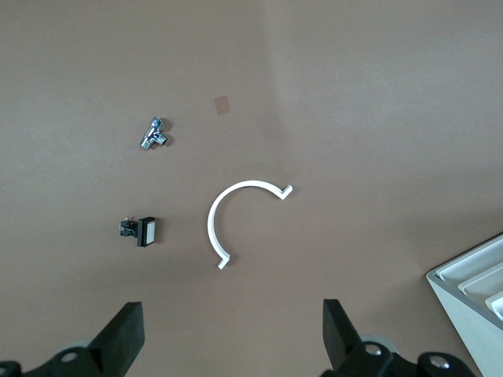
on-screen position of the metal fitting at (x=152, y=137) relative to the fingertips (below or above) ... above
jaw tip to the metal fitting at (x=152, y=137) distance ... 437 millimeters
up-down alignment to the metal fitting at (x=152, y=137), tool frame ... up by 126 millimeters
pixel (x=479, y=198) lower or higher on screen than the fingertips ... higher
